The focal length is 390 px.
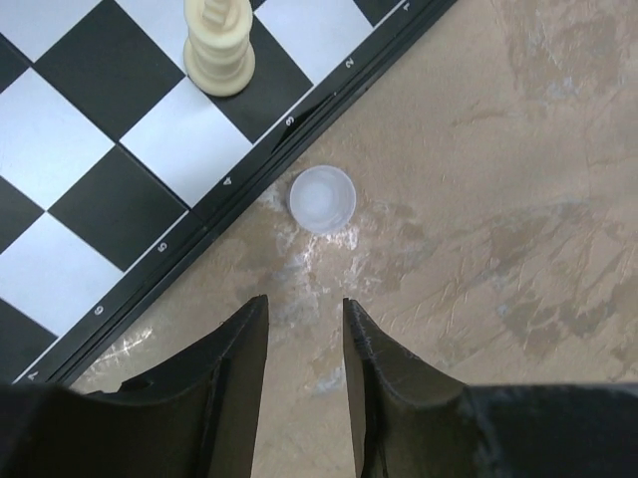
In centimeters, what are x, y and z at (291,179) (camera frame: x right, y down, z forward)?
(-1.6, -3.0, 18.4)

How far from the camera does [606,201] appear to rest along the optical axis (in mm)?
238

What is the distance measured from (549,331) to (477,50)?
0.572 ft

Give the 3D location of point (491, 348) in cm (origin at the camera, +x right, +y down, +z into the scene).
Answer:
(10.1, 6.4, 23.5)

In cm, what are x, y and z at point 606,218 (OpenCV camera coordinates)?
(17.6, -1.5, 24.0)

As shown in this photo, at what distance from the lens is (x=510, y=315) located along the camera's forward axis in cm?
23.4

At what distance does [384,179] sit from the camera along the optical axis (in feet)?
0.646

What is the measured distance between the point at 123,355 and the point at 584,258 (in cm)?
26.7

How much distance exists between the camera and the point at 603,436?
0.031m

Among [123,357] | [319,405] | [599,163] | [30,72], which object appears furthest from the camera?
[599,163]

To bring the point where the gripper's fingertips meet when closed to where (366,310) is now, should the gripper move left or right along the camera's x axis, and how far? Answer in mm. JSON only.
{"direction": "right", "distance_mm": 30}

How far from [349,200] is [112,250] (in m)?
0.102

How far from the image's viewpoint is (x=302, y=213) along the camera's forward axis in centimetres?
18.0

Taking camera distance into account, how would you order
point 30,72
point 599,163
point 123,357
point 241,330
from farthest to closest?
1. point 599,163
2. point 123,357
3. point 30,72
4. point 241,330

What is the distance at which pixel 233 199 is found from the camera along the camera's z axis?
0.159 meters

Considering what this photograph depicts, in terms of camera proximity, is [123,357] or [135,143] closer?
[135,143]

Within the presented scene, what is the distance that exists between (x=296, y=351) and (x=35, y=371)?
11.1 cm

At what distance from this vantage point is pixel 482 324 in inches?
9.04

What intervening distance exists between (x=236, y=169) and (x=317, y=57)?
0.057 meters

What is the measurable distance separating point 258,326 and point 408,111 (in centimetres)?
13.3

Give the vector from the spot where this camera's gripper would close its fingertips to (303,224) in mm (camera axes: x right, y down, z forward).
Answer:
(-2, -32, 31)

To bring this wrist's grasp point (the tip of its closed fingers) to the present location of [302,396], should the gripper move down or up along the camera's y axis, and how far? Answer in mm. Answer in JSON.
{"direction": "down", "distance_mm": 58}

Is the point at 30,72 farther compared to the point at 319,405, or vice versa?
the point at 319,405

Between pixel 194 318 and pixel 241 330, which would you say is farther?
pixel 194 318

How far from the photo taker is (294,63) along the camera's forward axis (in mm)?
156

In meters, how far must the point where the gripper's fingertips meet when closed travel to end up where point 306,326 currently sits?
0.055

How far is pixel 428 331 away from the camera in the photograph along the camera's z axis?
0.220m
